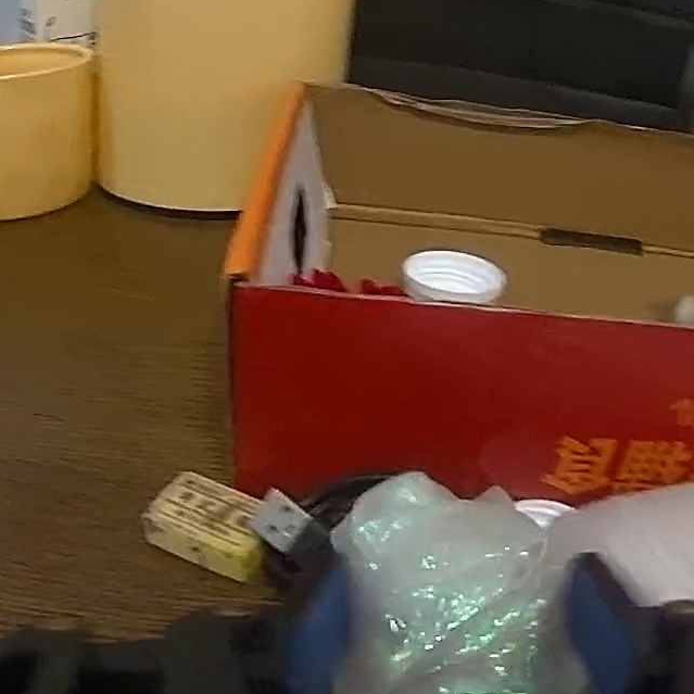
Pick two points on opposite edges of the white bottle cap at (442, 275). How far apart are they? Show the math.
Real size ≈ 4.4 cm
Edge pixels: (401, 273), (505, 280)
Size in pixels = sqrt((505 - 401)^2 + (280 - 273)^2) = 104 px
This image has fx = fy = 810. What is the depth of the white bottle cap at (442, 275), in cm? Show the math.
Depth = focal length * real size / size in pixels = 810 * 4.4 / 104 = 34.3 cm
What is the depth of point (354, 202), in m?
0.41
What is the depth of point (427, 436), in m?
0.21
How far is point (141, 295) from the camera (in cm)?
31.9
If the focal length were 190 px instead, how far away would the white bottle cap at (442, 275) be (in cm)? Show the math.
Depth = focal length * real size / size in pixels = 190 * 4.4 / 104 = 8.0 cm
